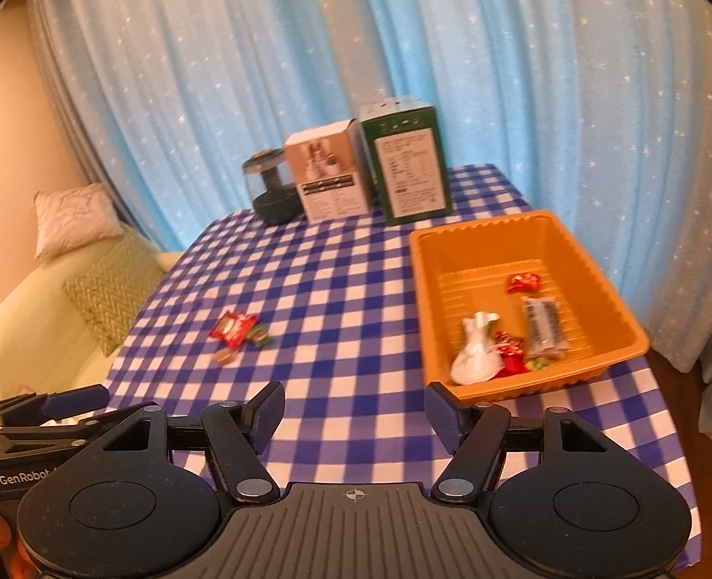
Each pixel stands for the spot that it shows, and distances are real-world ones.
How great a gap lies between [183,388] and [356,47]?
2.515ft

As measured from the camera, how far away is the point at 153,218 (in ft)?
4.559

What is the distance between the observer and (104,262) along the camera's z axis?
1134mm

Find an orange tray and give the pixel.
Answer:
(564, 262)

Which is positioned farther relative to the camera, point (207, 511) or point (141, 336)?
point (141, 336)

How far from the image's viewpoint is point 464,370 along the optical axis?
312mm

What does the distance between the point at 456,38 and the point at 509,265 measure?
0.553 metres

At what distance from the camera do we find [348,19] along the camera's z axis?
1.981 ft

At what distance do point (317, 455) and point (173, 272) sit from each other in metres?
0.617

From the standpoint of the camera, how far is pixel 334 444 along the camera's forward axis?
1.050ft

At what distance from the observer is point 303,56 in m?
0.794

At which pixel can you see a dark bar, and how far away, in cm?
(542,321), 33.7 cm

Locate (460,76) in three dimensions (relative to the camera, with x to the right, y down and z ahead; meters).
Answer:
(0.241, -0.495, 0.664)

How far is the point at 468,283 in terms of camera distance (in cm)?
45.2

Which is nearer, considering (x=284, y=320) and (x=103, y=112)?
(x=284, y=320)

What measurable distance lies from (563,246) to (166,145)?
1.352 meters

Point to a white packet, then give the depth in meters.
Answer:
(475,351), 0.327 meters

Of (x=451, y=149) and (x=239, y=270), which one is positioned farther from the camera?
(x=451, y=149)

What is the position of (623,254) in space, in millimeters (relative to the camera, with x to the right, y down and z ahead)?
(766, -110, 766)

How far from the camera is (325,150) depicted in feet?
2.059
